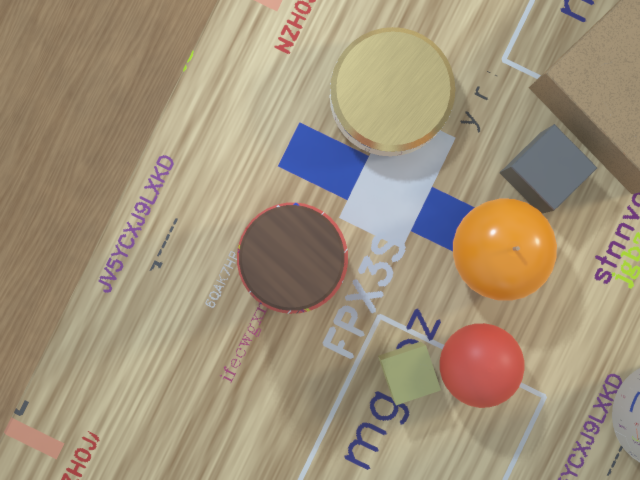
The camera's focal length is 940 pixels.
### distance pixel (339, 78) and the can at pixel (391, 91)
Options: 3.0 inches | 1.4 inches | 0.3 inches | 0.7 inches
1.4 inches

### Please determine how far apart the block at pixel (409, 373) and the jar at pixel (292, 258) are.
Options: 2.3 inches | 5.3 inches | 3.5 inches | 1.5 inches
5.3 inches

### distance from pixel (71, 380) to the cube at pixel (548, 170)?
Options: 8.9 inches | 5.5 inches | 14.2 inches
14.2 inches

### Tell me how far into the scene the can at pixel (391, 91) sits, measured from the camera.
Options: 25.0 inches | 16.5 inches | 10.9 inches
25.0 inches

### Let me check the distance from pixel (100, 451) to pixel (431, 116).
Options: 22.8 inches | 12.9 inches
12.9 inches

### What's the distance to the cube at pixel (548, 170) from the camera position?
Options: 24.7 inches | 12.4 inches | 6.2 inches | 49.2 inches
24.7 inches

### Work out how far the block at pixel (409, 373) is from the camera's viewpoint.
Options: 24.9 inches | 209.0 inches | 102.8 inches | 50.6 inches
24.9 inches

